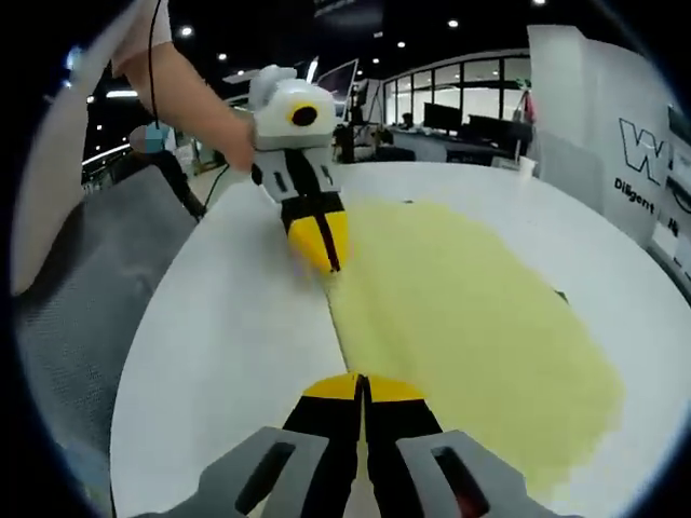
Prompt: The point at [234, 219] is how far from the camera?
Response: 34.7 centimetres

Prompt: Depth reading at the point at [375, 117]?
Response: 500.2 centimetres

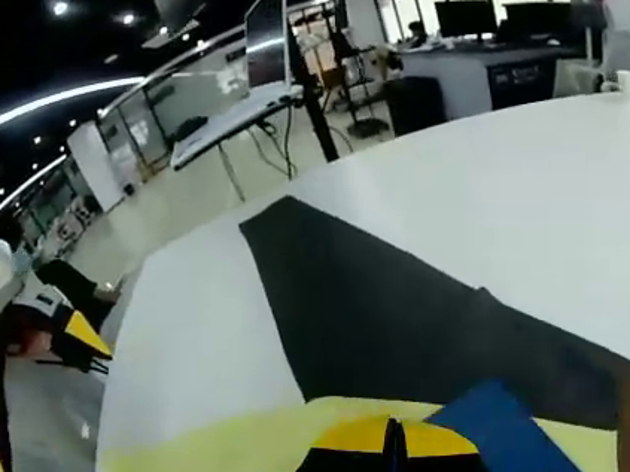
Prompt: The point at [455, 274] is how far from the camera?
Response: 22.6 centimetres

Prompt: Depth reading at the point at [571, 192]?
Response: 24.5 centimetres

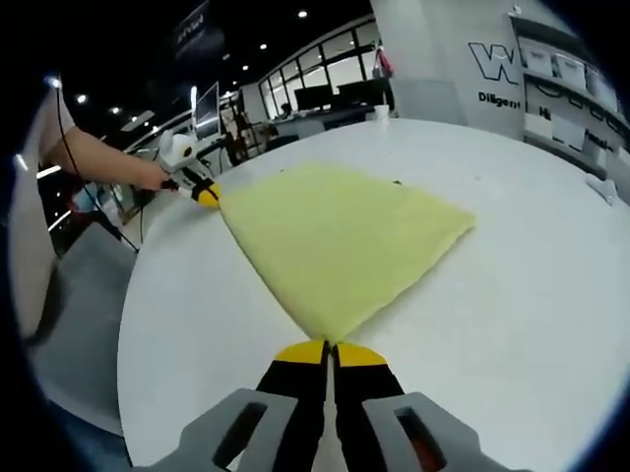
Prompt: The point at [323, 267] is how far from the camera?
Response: 18.0 centimetres

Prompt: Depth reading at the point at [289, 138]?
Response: 244.8 centimetres

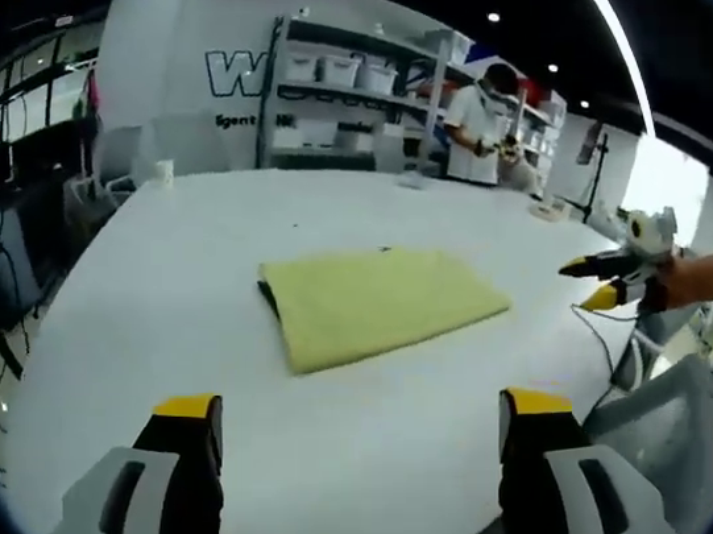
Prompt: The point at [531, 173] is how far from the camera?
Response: 192.5 centimetres

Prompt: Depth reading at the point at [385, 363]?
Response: 29.7 centimetres

